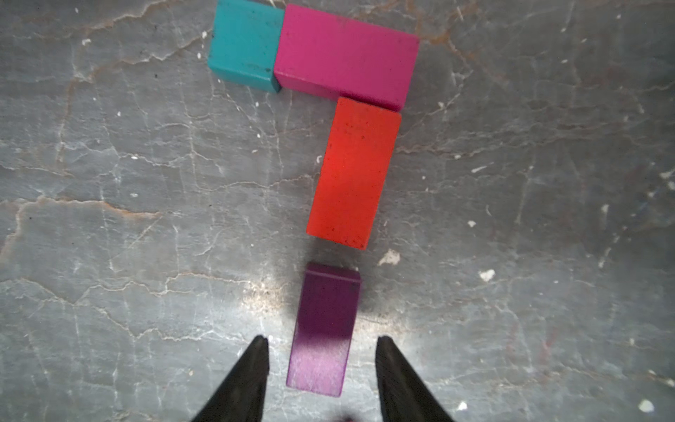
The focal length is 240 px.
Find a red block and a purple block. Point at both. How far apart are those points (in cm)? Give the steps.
Red block: pixel (364, 129), depth ≈ 10.7 cm
Purple block: pixel (329, 299), depth ≈ 11.4 cm
Offset across the image ≈ 7.6 cm
Depth offset = 11.4 − 10.7 = 0.7 cm
Distance = √(offset across the image² + depth offset²) = √(7.6² + 0.7²) = 7.6 cm
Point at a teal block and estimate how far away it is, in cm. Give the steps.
Pixel: (247, 24)
Opposite edges: (212, 38), (277, 48)
Apparent size = √((277 − 212)² + (48 − 38)²) = 66 px
True size ≈ 2.9 cm
Depth = focal length × true size ÷ apparent size = 240 × 2.9 ÷ 66 = 10.5 cm
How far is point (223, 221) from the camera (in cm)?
12.8
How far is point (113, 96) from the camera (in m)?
0.124
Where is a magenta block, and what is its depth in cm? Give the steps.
Pixel: (341, 56)
Opposite edges: (279, 43), (411, 76)
Apparent size = √((411 − 279)² + (76 − 43)²) = 136 px
True size ≈ 6.0 cm
Depth = focal length × true size ÷ apparent size = 240 × 6.0 ÷ 136 = 10.6 cm
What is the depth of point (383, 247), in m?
0.126
